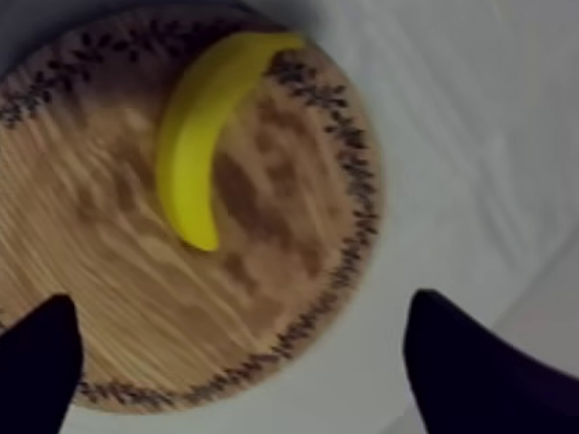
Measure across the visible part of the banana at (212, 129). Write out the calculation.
True size ≈ 12.0 cm
Edge pixels: (170, 225), (255, 31)
Size in pixels = √((255 − 170)² + (225 − 31)²) = 212 px
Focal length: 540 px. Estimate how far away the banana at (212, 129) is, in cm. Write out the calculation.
Distance from the camera = focal length × true size / size in pixels = 540 × 12.0 / 212 = 30.6 cm
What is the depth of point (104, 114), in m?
0.289
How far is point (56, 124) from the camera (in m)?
0.278
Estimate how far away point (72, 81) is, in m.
0.270
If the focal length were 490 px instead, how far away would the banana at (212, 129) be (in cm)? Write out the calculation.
Distance from the camera = focal length × true size / size in pixels = 490 × 12.0 / 212 = 27.7 cm
